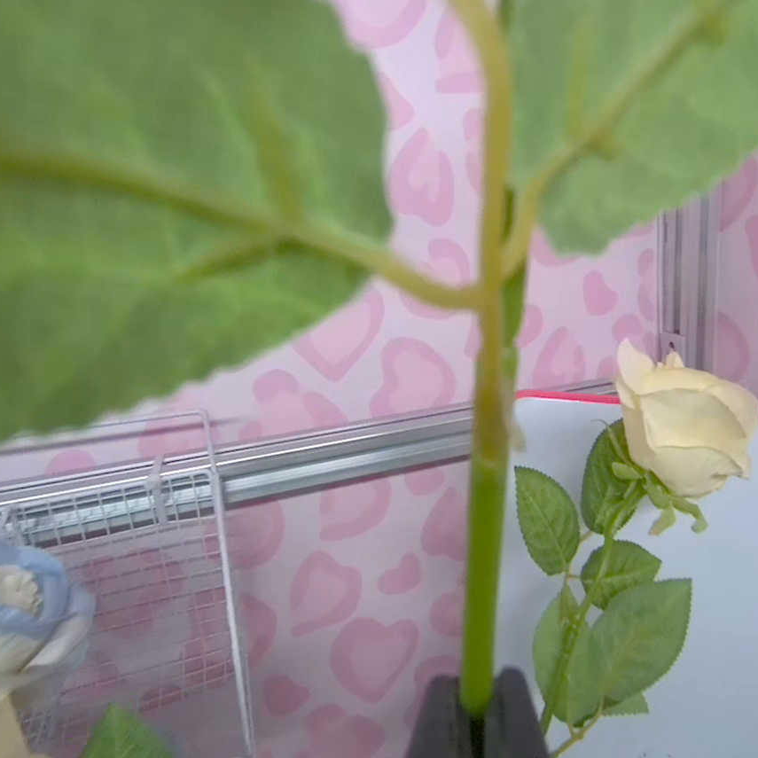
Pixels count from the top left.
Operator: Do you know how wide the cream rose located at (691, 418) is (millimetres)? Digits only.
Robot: 62
